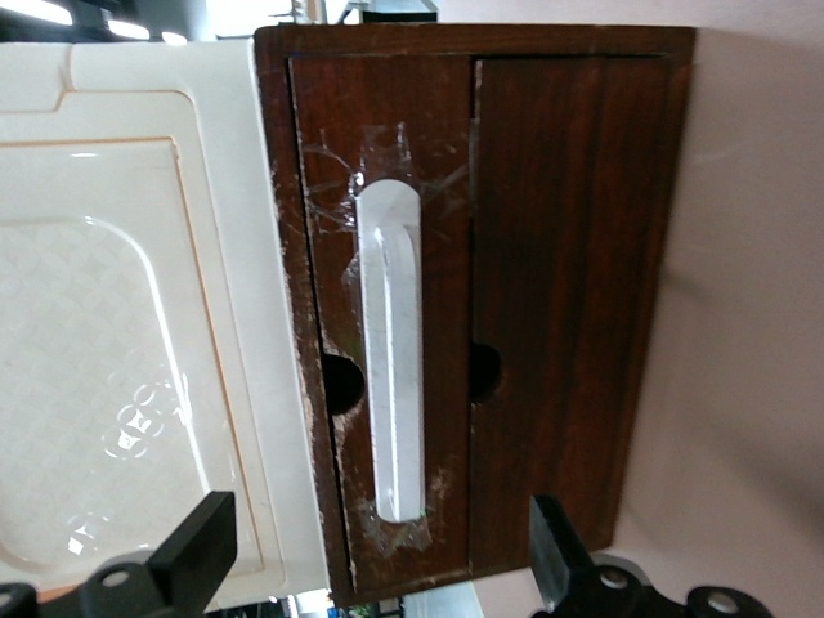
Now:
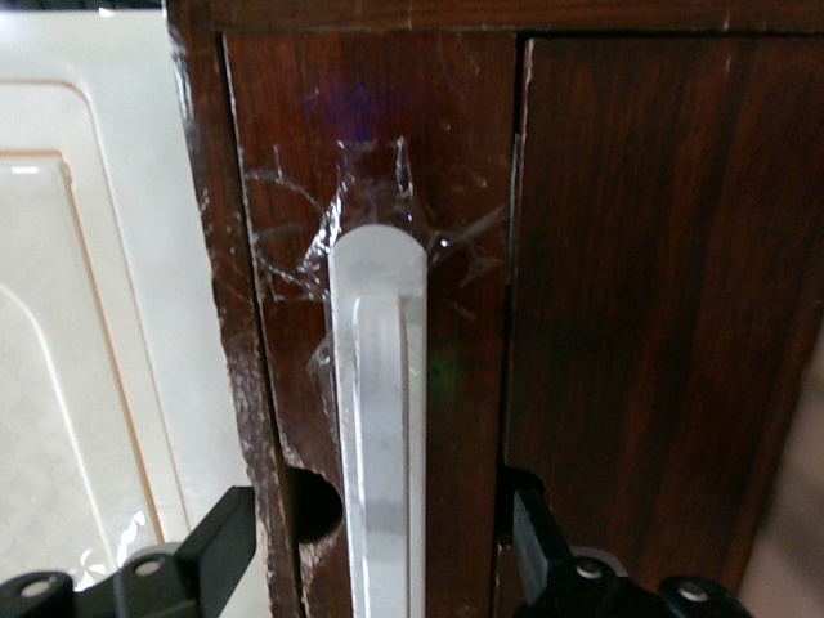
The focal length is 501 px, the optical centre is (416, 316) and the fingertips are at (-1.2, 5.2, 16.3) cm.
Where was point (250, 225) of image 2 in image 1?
[304, 183]
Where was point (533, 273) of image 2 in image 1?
[487, 207]
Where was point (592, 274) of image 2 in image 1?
[523, 207]
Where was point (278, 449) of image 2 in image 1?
[320, 341]
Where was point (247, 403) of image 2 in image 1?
[299, 308]
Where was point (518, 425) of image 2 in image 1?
[481, 313]
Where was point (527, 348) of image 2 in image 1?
[485, 258]
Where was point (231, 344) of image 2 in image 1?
[290, 266]
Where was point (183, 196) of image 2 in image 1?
[255, 166]
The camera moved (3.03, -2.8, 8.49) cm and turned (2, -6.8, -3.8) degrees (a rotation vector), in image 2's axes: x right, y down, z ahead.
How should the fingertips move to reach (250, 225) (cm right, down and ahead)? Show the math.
Match in image 1: (304, 183)
Lens distortion: small
Corrected for the turn = (304, 183) rotated by (-2, 6.8, 3.8) degrees = (374, 199)
Shift in x = 374 - 250 = 124 px
Pixels from centre = 374 - 416 = -42 px
Depth = (focal length × move right - pixels from centre × move ahead) / shift = (501 × 3.03 - (-42) × 8.49) / 124 = (1518.03 - (-356.58)) / 124 = 1874.61 / 124 = 15.1 cm
Right of the camera = (x - centre x) × depth / focal length = (250 - 416) × 15.1 / 501 = -5.0 cm
Down from the camera = (y - centre y) × depth / focal length = (225 - 316) × 15.1 / 501 = -2.7 cm
Offset = (right, down, depth) - fingertips = (-5.0, -2.7, 15.1) - (-1.2, 5.2, 16.3) = (-3.8, -7.9, -1.2) cm
Is that point where the fingertips would close? no
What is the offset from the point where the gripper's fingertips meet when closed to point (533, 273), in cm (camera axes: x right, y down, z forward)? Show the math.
Match in image 1: (487, 207)
Lens distortion: small
Corrected for the turn = (487, 207) rotated by (-2, 6.8, 3.8) degrees = (555, 230)
Shift in y = 230 - 273 = -43 px
Pixels from centre = 230 - 316 = -86 px
Depth = (focal length × move down - pixels from centre × move ahead) / shift = (501 × (-2.8) - (-86) × 8.49) / (-43) = (-1402.8 - (-730.14)) / (-43) = -672.66 / (-43) = 15.6 cm
Right of the camera = (x - centre x) × depth / focal length = (533 - 416) × 15.6 / 501 = 3.6 cm
Down from the camera = (y - centre y) × depth / focal length = (273 - 316) × 15.6 / 501 = -1.3 cm
Offset = (right, down, depth) - fingertips = (3.6, -1.3, 15.6) - (-1.2, 5.2, 16.3) = (4.8, -6.5, -0.7) cm
Is that point where the fingertips would close? no
